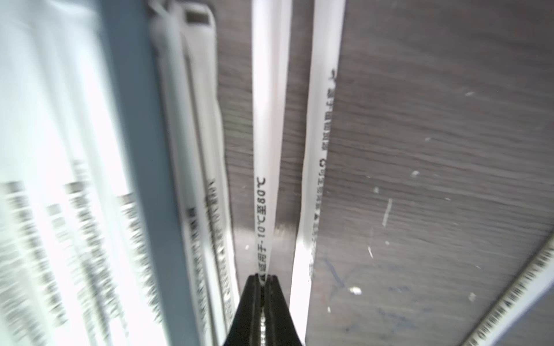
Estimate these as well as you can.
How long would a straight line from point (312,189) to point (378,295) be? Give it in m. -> Approx. 0.091 meters.
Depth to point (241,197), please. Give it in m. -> Approx. 0.112 meters.
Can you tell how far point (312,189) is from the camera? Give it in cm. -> Approx. 10.6 centimeters.
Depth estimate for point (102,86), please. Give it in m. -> Approx. 0.076 meters.
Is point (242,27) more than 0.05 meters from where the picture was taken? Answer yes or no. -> Yes.
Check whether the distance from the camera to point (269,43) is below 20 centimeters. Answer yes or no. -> Yes.
